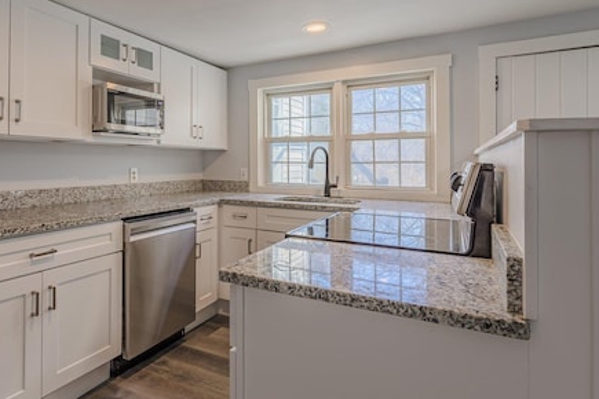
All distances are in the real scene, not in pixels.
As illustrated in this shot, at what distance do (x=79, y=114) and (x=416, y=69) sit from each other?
237 cm

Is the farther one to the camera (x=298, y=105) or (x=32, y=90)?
(x=298, y=105)

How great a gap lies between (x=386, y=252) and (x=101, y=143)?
2.09m

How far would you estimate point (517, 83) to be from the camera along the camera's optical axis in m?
2.71

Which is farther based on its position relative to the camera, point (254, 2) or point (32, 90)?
point (254, 2)

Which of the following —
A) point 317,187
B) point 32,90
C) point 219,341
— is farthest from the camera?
point 317,187

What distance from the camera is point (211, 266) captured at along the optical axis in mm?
2831

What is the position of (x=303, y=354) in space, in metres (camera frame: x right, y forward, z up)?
(0.00, 0.93, -0.38)

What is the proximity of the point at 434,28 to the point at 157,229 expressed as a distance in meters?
2.32

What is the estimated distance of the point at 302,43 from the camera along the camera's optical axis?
2.91 meters

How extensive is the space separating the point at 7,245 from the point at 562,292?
1.83 metres

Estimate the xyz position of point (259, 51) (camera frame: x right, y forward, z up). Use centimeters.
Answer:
(-35, 306, 122)

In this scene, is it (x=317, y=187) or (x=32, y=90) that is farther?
(x=317, y=187)

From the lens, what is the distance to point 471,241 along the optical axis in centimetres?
124

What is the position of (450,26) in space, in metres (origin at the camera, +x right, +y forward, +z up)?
(1.01, 2.74, 1.19)

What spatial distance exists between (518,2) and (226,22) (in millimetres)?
1747

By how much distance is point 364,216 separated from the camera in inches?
82.0

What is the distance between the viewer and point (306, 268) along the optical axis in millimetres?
1032

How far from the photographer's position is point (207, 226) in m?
2.77

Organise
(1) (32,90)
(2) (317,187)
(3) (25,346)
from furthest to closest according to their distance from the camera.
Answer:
(2) (317,187) > (1) (32,90) > (3) (25,346)

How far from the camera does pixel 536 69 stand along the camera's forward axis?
2666 mm

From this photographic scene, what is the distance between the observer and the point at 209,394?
6.34ft

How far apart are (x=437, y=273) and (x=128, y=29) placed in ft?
8.01
